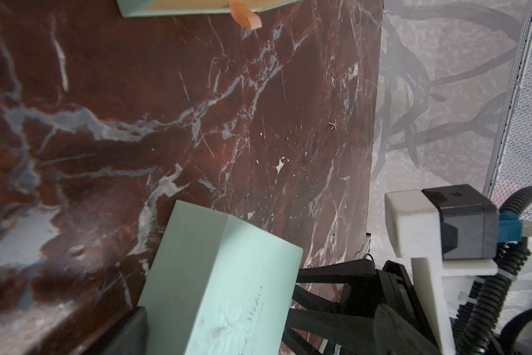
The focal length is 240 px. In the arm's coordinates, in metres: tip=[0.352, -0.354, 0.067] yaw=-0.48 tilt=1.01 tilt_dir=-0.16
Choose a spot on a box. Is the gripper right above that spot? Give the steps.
Box: pixel (216, 302)
Going straight down, the gripper lands at: (231, 303)
Offset right in the image ≈ -0.009 m
Offset up in the image ≈ 0.006 m
Image right, in the arm's axes = (cos(yaw), sin(yaw)) = (cos(-0.48), sin(-0.48)) = (0.887, -0.462)
Image up, in the arm's axes = (-sin(yaw), cos(yaw)) = (0.462, 0.887)
Move = offset right * image right + offset up * image up = -0.009 * (0.887, -0.462) + 0.006 * (0.462, 0.887) = (-0.005, 0.009) m
Goal = tip + move = (0.352, -0.354) + (-0.005, 0.009) = (0.347, -0.345) m
Length of the move = sqrt((-0.005)^2 + 0.009^2) = 0.010 m
Lined up (within 0.02 m)? 0.010 < 0.02, so yes
